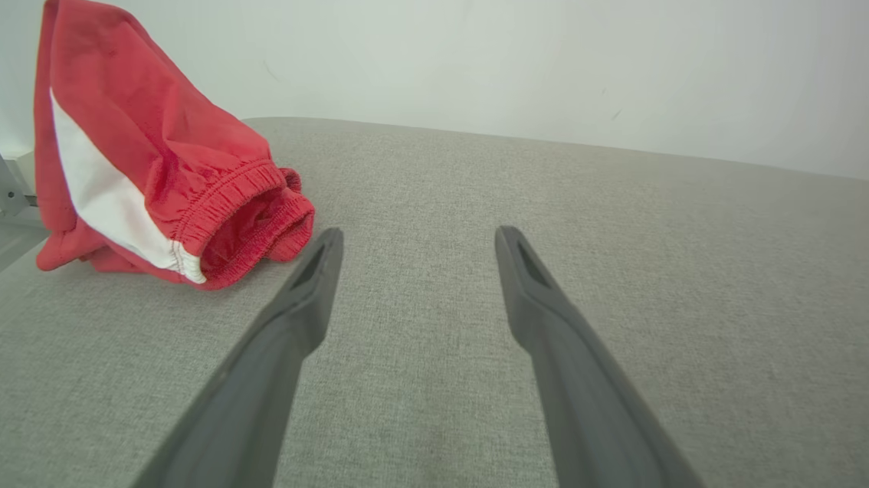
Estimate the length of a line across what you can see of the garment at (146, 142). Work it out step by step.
True size: about 13.8 cm
Edges: (35, 129), (272, 158)
Apparent size = sqrt((272 - 35)^2 + (158 - 129)^2) = 239 px
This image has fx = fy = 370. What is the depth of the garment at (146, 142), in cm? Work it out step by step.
Depth = focal length * true size / apparent size = 370 * 13.8 / 239 = 21.4 cm
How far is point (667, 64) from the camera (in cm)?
55.6
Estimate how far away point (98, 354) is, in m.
0.197
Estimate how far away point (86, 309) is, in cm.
22.0
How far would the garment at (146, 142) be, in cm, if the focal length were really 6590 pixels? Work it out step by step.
Depth = focal length * true size / apparent size = 6590 * 13.8 / 239 = 380.5 cm
